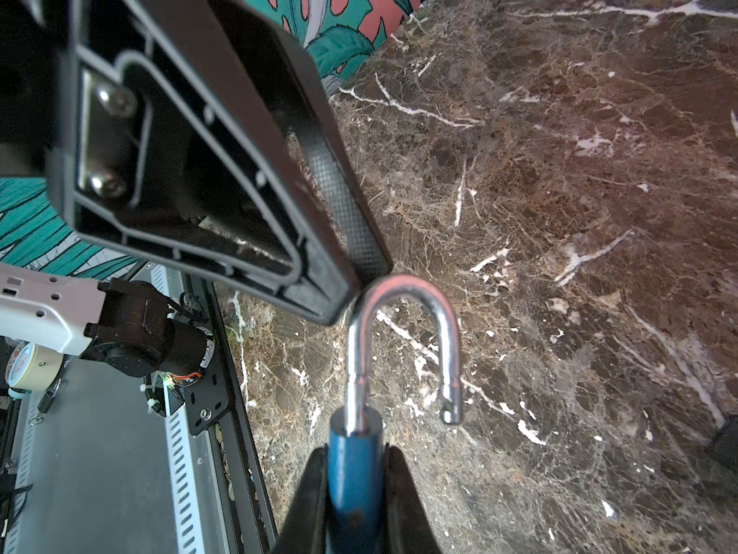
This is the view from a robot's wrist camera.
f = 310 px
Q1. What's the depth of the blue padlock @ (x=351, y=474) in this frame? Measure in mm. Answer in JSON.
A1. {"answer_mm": 68}

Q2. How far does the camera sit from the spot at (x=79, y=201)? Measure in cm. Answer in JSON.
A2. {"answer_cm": 7.6}

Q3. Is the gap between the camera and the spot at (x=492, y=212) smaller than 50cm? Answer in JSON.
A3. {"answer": true}

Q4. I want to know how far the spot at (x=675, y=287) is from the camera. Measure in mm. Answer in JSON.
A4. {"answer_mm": 249}

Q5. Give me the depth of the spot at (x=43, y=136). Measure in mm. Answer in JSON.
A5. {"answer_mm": 74}

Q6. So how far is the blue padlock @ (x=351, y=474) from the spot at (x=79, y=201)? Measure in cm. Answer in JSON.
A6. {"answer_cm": 9.3}

